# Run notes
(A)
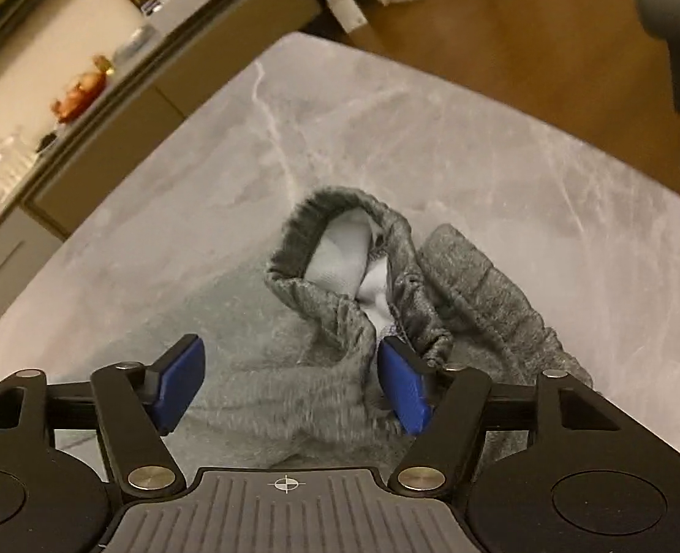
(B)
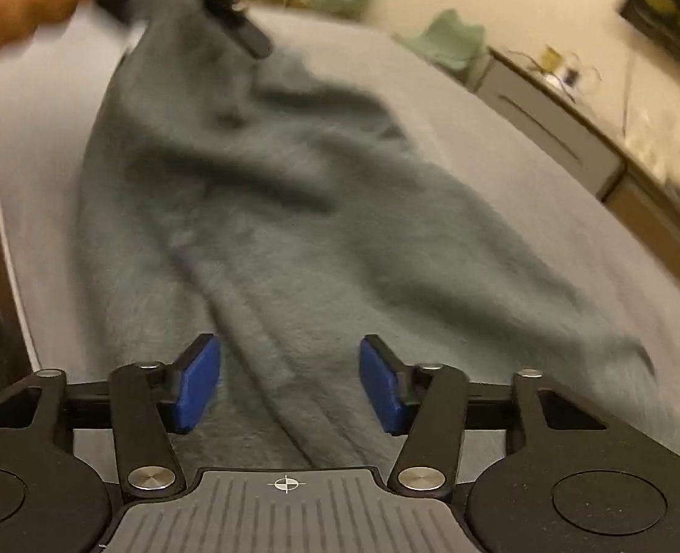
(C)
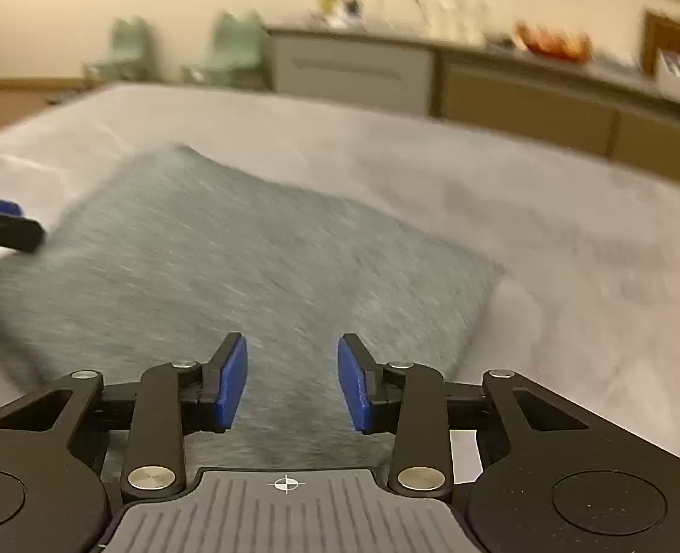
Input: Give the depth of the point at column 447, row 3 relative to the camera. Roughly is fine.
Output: Around 1.4 meters.
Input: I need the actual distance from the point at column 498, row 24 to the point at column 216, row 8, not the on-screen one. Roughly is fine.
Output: ~1.3 meters
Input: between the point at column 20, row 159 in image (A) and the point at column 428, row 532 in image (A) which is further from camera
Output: The point at column 20, row 159 in image (A) is farther.
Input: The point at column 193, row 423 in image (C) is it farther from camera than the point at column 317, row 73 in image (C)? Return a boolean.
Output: false
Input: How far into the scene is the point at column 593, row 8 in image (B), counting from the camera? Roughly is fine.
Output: Approximately 1.4 meters.
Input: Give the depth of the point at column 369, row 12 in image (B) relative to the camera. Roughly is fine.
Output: The camera is 2.1 meters from the point at column 369, row 12 in image (B).
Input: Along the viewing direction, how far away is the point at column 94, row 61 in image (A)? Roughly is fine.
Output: About 1.3 meters.
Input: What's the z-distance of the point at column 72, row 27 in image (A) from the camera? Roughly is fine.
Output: Looks like 1.2 meters.
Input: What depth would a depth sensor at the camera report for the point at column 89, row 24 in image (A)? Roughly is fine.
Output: Its depth is about 1.2 meters.
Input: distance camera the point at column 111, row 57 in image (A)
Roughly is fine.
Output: 1.3 meters from the camera.
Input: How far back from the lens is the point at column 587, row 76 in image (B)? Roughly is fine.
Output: Estimated at 1.5 meters.
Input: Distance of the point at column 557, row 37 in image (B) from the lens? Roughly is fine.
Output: Maybe 1.5 meters.
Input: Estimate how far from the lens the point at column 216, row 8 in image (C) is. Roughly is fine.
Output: Roughly 1.8 meters.
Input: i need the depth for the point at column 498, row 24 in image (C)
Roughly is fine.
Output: Roughly 1.4 meters from the viewpoint.
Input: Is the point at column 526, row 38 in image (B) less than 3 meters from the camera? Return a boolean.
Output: true
